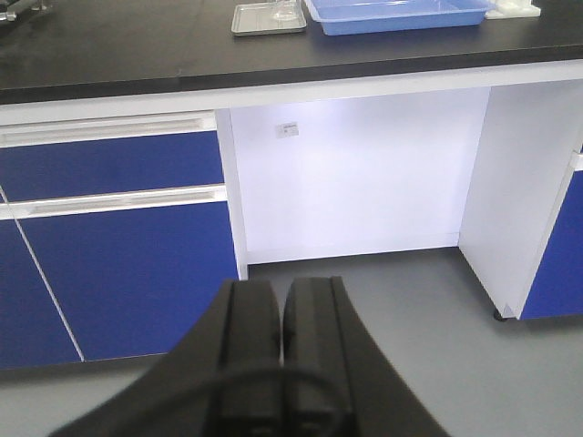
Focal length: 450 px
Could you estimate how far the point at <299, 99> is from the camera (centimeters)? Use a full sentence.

Along the camera's viewing axis, the point at <299, 99> is 72.9 centimeters out.

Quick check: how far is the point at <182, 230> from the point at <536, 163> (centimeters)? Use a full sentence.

The real-world distance between the point at <182, 230> and the point at <536, 163> is approximately 76.0 centimeters.

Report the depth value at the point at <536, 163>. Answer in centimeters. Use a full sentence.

The point at <536, 163> sits 98.1 centimeters from the camera.

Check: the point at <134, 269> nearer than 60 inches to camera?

yep

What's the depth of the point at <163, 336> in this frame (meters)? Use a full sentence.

Measured from the camera, the point at <163, 336> is 1.027 meters away.

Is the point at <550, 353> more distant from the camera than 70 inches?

nope

